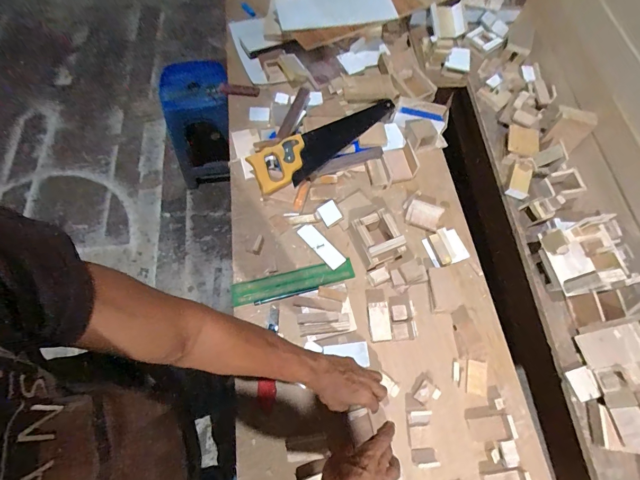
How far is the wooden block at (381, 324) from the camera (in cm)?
65.1
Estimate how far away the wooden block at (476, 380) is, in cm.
62.7
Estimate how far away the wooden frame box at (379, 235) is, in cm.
69.8
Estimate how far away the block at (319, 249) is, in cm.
71.7
